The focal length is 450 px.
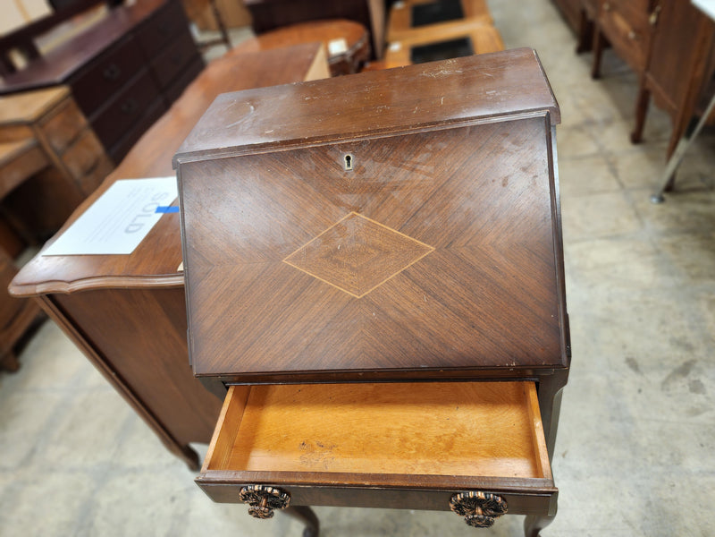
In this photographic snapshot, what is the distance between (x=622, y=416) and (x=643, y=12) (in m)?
1.96

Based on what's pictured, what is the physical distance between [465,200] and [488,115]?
0.55 feet

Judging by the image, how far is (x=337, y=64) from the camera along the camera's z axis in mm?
2504

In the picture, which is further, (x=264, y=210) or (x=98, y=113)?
(x=98, y=113)

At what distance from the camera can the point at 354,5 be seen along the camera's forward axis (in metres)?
3.03

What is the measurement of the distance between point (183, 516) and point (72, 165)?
211 centimetres

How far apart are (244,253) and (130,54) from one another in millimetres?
3016

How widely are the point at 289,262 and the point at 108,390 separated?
169cm

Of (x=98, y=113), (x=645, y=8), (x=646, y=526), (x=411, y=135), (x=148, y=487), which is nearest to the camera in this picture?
(x=411, y=135)

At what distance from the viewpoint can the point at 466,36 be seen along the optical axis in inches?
122

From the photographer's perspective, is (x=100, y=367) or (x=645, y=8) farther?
(x=645, y=8)

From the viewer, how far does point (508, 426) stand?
3.16ft

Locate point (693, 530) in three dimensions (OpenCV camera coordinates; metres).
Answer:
(0.95, 0.74, 1.28)

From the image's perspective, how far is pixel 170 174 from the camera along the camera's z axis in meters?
1.42

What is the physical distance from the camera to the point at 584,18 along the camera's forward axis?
11.3 feet

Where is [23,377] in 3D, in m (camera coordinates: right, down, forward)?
(-1.69, 0.55, 2.30)

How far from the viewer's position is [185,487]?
1.69m

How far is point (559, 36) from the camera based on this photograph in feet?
12.9

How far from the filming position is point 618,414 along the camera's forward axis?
157 cm

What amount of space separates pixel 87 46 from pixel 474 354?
340 centimetres

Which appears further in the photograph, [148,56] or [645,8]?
[148,56]

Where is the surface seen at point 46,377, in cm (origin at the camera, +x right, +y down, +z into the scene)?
(-155, 54, 227)

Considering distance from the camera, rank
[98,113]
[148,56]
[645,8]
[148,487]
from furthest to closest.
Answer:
1. [148,56]
2. [98,113]
3. [645,8]
4. [148,487]
